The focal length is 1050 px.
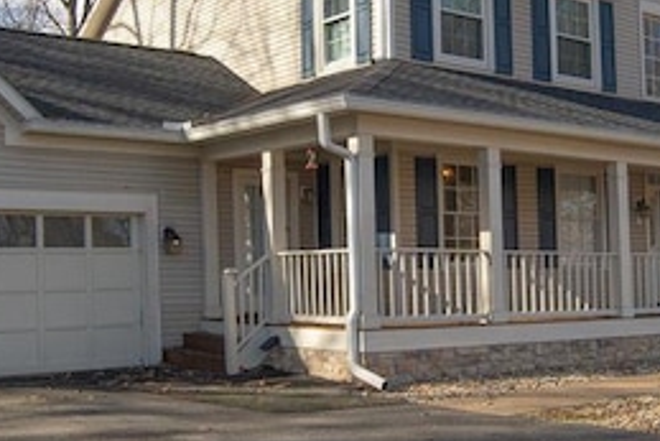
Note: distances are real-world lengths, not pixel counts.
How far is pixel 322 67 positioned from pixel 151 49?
12.0 ft

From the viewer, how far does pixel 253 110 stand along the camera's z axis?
1369 centimetres

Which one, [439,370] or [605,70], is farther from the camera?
[605,70]

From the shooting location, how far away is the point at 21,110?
13.1 metres

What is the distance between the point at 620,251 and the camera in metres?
14.8

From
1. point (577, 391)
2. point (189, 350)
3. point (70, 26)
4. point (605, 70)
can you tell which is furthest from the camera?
point (70, 26)

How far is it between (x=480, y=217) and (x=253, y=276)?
3.28 metres

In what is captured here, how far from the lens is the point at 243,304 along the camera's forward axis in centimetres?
1377

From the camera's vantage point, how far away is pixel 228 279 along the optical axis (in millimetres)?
13079

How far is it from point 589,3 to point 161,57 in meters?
7.04

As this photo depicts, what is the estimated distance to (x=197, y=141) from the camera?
14.5 m

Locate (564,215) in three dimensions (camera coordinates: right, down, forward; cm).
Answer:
(369, -7, 1654)

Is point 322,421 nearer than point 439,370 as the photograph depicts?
Yes

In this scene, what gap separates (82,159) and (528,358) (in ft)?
21.0

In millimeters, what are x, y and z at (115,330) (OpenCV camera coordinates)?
(-2914, 1496, 14186)

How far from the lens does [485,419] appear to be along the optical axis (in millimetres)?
9714

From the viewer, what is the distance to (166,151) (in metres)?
14.7

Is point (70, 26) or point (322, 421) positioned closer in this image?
point (322, 421)

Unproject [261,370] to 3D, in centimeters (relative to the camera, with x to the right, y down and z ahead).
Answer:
(-87, 190, 1309)

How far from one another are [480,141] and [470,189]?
2430 mm

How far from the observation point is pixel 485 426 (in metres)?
9.24

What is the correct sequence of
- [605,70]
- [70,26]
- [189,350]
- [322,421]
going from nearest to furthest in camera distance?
[322,421]
[189,350]
[605,70]
[70,26]

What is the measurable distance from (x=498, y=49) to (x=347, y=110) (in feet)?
15.8
